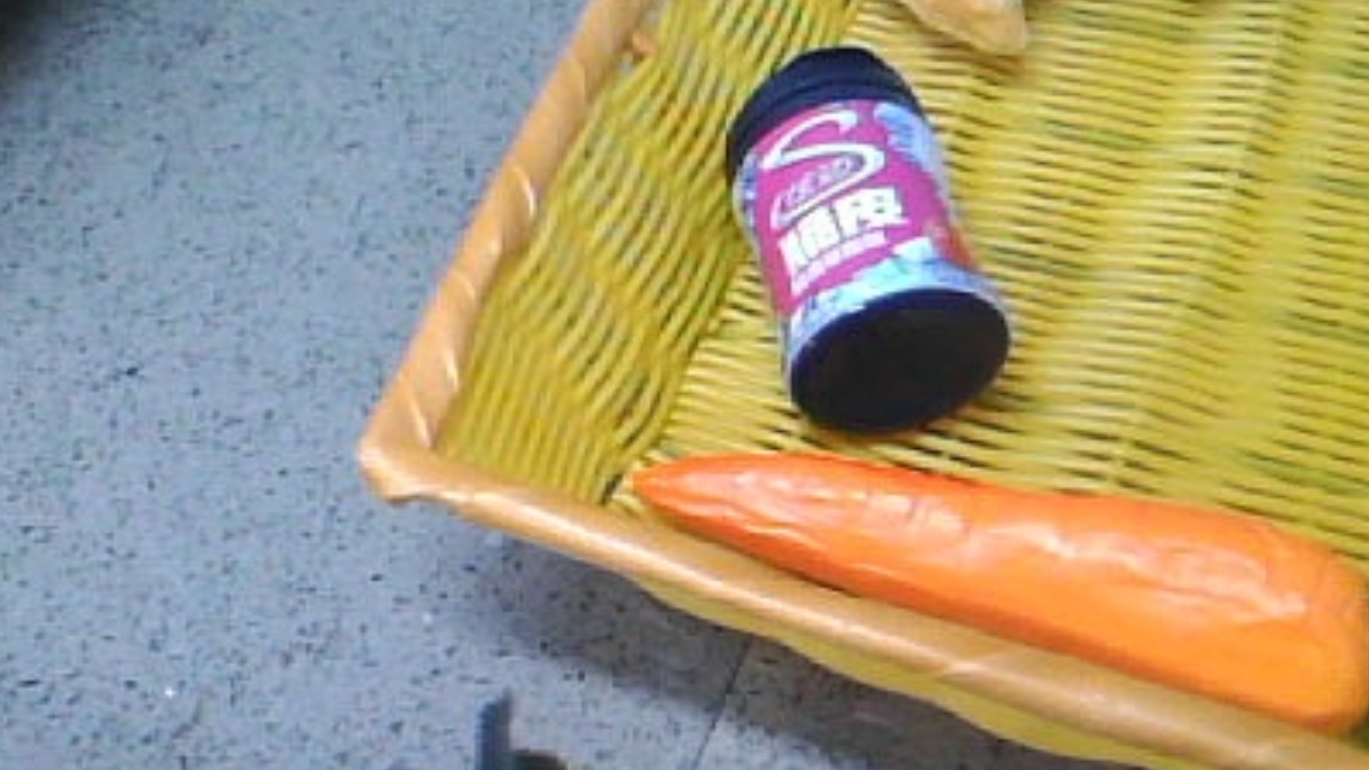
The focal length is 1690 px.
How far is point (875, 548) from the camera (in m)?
0.334
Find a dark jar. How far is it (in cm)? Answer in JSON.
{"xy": [896, 328], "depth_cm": 35.2}
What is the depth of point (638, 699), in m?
0.357
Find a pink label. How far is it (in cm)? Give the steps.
Pixel: (841, 190)
Endpoints: (749, 229), (940, 173)
Size in pixels = √((940 - 749)² + (229 - 173)²) = 199 px
Physical size ≈ 4.2 cm
Distance from the camera = focal length · physical size / size in pixels = 1690 · 4.2 / 199 = 35.7 cm
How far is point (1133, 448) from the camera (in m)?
0.379
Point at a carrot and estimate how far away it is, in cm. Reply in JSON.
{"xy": [1215, 603], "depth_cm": 31.3}
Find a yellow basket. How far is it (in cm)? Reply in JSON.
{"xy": [1277, 335], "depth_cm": 39.8}
